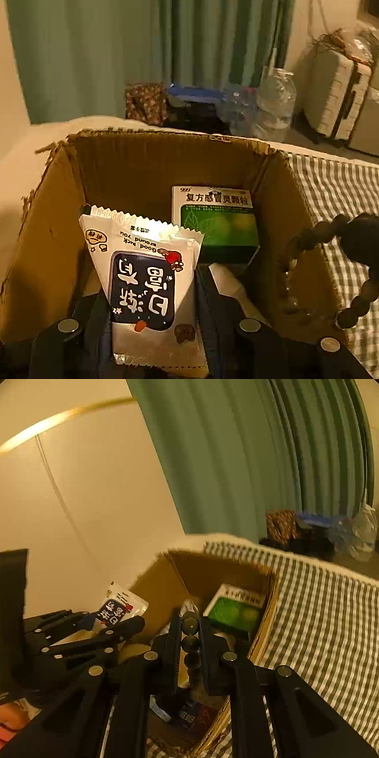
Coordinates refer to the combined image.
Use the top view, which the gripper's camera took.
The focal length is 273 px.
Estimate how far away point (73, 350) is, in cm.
6.7
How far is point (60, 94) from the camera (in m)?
0.675
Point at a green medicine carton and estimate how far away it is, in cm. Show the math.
Pixel: (217, 225)
Edge pixels: (215, 187), (215, 262)
Apparent span = 262 - 187 = 75 px
Actual span: about 7.8 cm
Distance from the camera = focal length * actual span / apparent span = 273 * 7.8 / 75 = 28.4 cm
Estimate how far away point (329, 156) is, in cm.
45.7
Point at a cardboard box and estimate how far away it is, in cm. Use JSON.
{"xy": [283, 185], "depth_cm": 23.4}
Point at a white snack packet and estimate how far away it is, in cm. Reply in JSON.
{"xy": [144, 282], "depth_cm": 9.5}
